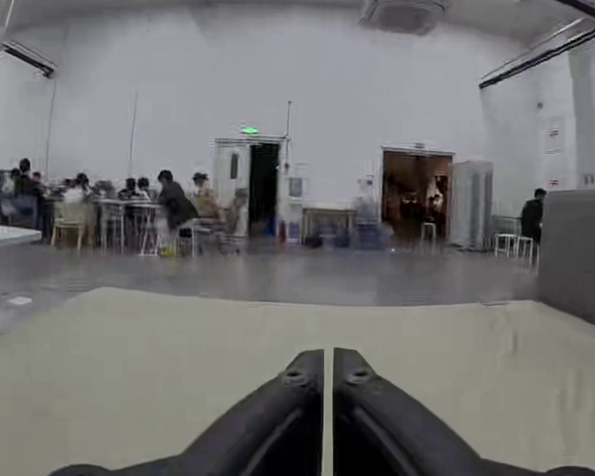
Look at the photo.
1. Check whether the distance from the camera to the spot at (x=30, y=156) is below 10 feet. Reply YES or NO.
NO
2. Which is nearer in depth, the spot at (x=518, y=412) or the spot at (x=298, y=244)?
Looks like the spot at (x=518, y=412).
3. quick q: the spot at (x=480, y=120) under 10 feet from the cam? Reply YES or NO.
NO
4. Between the spot at (x=298, y=244) and the spot at (x=459, y=220), how far is it? In feet, please.
About 11.1 feet apart.
5. Can you measure the spot at (x=480, y=120) to the spot at (x=126, y=388)? In feet, please.
27.3 feet or so.
6. Can you tell how far the spot at (x=459, y=220) is from the camera? In feet, please.
Approximately 22.1 feet.
